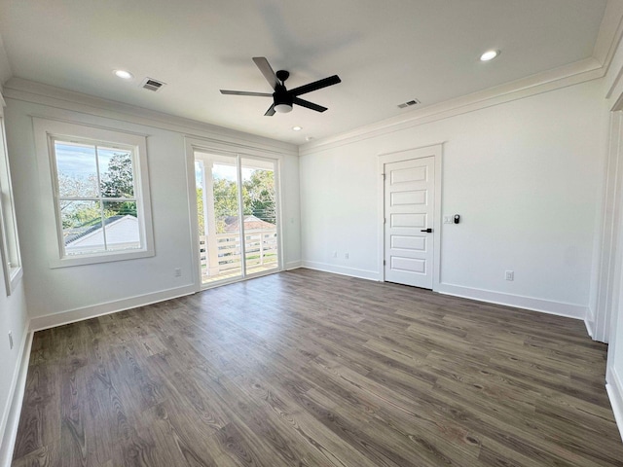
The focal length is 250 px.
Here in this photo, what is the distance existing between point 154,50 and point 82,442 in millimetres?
2991

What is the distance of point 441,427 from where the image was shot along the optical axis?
151cm

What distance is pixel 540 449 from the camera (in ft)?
4.42

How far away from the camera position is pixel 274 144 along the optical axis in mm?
5301

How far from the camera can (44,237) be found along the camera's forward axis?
2.98m

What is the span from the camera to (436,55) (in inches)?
98.1

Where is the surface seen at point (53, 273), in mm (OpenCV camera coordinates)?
(-3082, 482, 3041)

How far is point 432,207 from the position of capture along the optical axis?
3889mm

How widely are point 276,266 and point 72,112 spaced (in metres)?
3.95

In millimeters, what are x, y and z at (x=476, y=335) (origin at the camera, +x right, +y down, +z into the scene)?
(1662, 1025, 2568)

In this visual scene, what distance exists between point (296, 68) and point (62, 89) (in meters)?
2.79

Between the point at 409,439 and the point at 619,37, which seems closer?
the point at 409,439

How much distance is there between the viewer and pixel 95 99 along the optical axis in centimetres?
324

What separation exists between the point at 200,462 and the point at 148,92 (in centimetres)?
372

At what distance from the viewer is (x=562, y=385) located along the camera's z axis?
1822 mm

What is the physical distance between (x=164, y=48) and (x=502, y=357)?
4.02 m

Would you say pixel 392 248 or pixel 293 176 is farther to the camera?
pixel 293 176

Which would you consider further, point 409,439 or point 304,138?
point 304,138

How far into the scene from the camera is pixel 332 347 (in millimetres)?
2410

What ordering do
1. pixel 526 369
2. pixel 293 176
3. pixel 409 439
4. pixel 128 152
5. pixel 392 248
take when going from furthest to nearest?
pixel 293 176 → pixel 392 248 → pixel 128 152 → pixel 526 369 → pixel 409 439

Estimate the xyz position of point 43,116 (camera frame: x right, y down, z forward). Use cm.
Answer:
(-310, -135, 295)

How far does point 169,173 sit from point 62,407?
10.1 feet

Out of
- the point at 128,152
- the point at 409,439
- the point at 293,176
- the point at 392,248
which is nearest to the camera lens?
the point at 409,439
